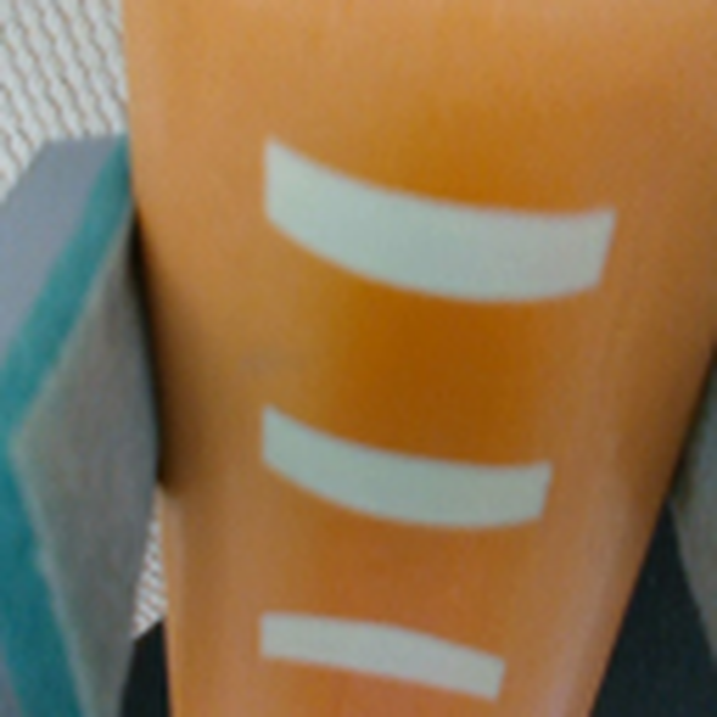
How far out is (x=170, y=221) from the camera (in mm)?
73

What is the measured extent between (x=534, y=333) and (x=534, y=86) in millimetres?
18

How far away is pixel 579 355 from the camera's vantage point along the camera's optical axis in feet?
0.229

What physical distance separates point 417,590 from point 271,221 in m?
0.038

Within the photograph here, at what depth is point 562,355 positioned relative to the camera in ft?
0.227

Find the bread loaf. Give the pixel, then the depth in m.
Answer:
[394, 366], 0.069 m

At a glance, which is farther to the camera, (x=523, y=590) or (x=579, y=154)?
(x=523, y=590)

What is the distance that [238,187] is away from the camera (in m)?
0.066

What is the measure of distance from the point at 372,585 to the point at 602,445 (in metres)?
0.029

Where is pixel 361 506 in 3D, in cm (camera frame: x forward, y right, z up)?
(7.7, 0.0, -1.2)

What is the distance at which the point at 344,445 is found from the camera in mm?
74

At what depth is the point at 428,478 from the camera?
0.075 meters

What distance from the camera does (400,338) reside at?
68 millimetres

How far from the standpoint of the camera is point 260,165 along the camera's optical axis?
0.064 meters

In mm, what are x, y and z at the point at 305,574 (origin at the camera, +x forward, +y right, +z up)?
(84, -6, -19)

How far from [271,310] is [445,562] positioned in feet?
0.101
